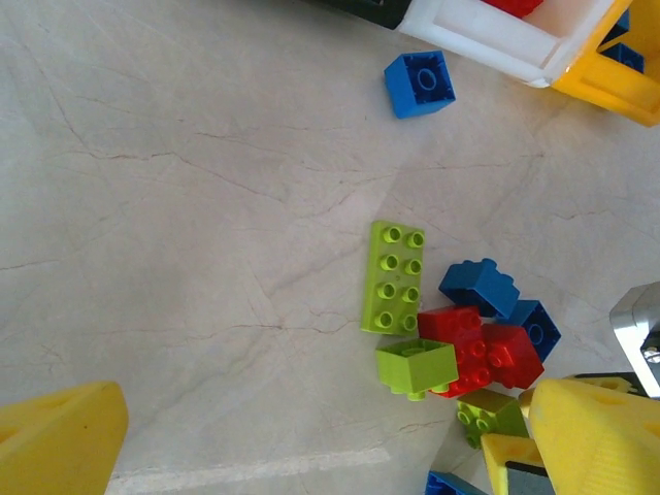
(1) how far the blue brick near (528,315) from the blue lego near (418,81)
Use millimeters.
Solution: 158 millimetres
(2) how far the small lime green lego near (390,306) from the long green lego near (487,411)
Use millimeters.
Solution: 81 millimetres
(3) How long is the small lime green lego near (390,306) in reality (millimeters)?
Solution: 61 millimetres
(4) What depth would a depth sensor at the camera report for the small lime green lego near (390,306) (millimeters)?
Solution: 228 millimetres
